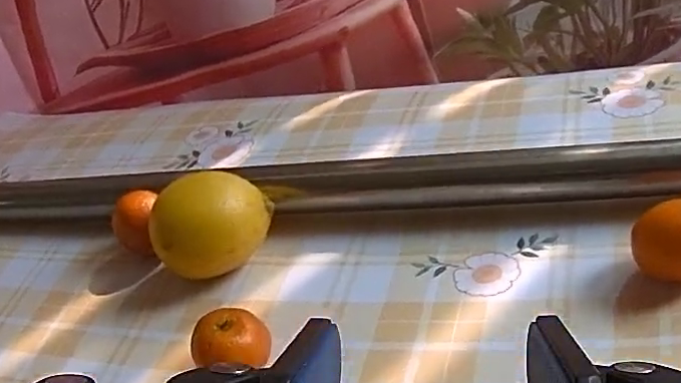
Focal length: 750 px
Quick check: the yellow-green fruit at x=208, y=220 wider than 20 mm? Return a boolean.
True
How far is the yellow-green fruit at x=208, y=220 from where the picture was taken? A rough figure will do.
14 in
